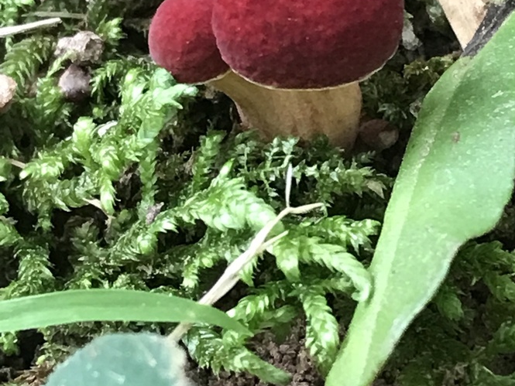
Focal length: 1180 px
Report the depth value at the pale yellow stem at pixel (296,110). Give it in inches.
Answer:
7.1
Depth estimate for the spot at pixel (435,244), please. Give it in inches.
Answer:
5.8
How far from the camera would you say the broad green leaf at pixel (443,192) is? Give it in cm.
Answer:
15.4
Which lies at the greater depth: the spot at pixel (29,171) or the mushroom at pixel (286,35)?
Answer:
spot at pixel (29,171)
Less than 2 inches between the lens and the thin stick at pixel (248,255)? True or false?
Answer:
false
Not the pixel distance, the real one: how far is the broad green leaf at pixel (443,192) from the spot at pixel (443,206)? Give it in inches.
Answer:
0.1
